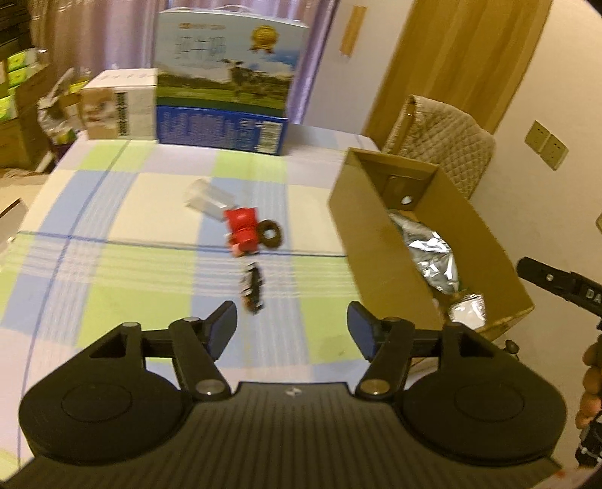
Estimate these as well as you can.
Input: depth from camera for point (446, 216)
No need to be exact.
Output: 19 inches
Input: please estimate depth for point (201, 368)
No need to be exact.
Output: 3 inches
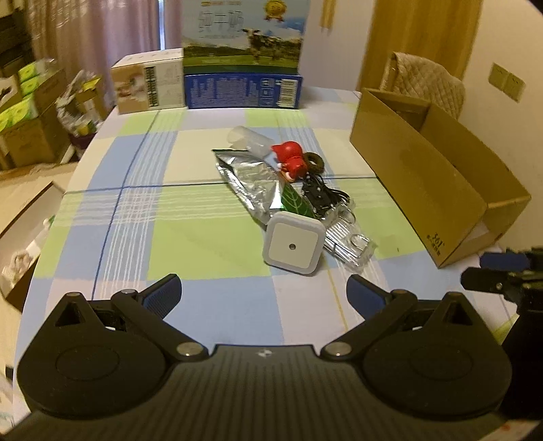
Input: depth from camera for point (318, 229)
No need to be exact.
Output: 11 inches
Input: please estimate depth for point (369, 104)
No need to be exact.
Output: 16 inches
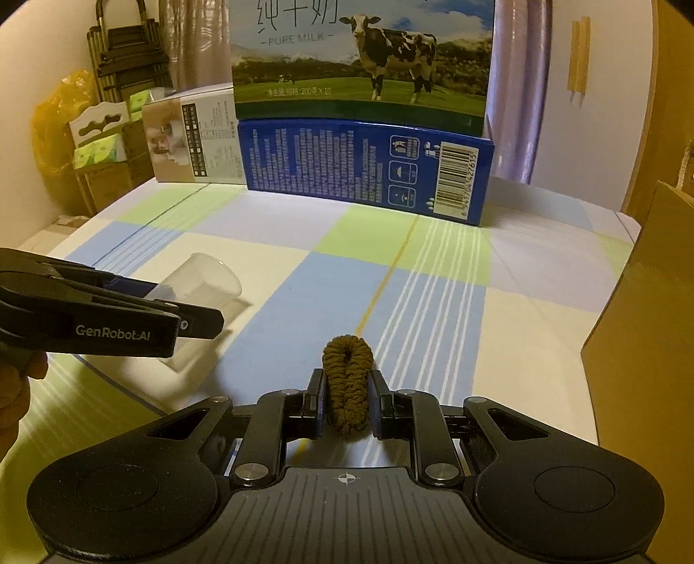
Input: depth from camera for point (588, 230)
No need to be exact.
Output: 12 inches
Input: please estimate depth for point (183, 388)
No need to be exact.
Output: 7 inches
